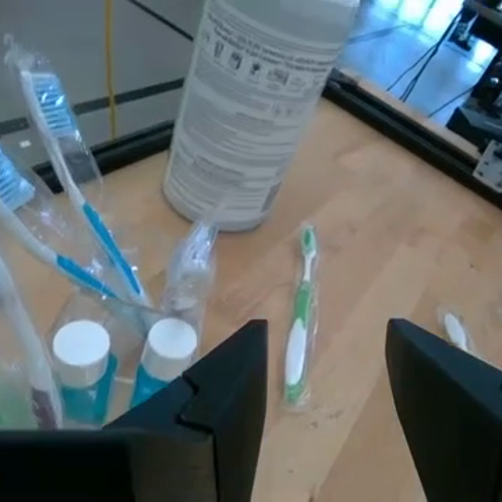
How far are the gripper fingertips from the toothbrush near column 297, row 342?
approx. 24 centimeters
